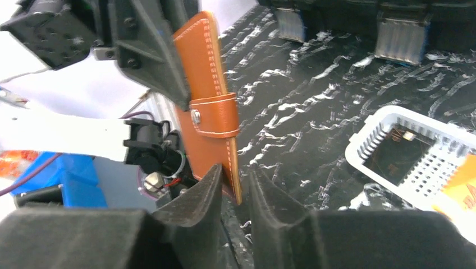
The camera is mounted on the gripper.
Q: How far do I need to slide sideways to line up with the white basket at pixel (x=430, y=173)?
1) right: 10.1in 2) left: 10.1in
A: 1)
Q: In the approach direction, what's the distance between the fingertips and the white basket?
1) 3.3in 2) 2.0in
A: 1)
